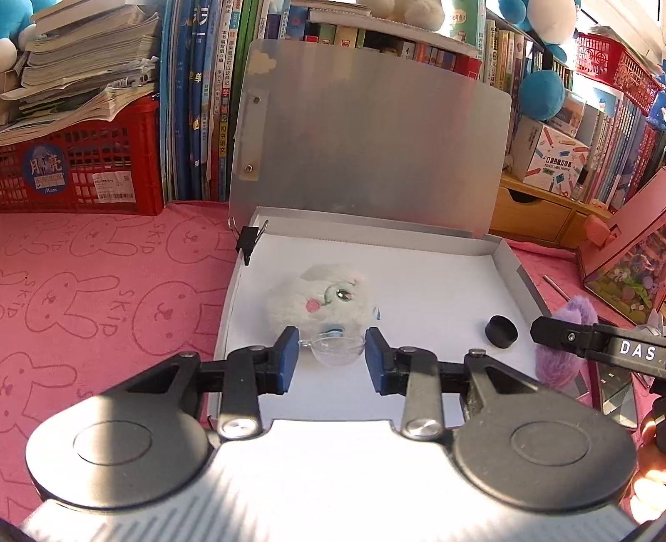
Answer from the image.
Which direction, right or left, would the fuzzy purple plush at <558, 367> need to go to end up on the other side of the fluffy white plush at <329, 298> as seen by the camera?
=> Left
Suppose the fuzzy purple plush at <558, 367> is rotated so it points at the fluffy white plush at <329, 298>. Does it then point right or left in the camera's view?
=> Left
